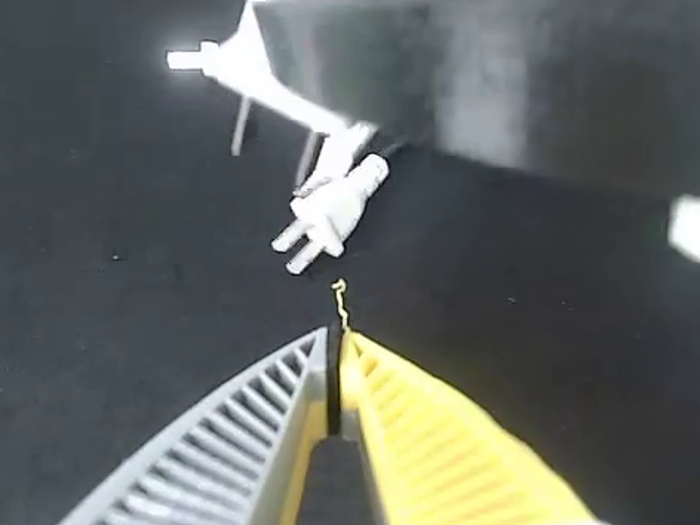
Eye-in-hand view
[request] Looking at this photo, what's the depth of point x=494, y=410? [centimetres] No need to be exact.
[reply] Roughly 22 centimetres.
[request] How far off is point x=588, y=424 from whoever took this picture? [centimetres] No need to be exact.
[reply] Roughly 21 centimetres.
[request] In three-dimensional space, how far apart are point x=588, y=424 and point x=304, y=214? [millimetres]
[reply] Roughly 117 millimetres.
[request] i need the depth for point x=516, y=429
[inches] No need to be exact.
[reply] Roughly 8 inches.
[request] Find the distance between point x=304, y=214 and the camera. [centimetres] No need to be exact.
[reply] Roughly 24 centimetres.
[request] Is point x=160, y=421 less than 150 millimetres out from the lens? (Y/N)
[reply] N.
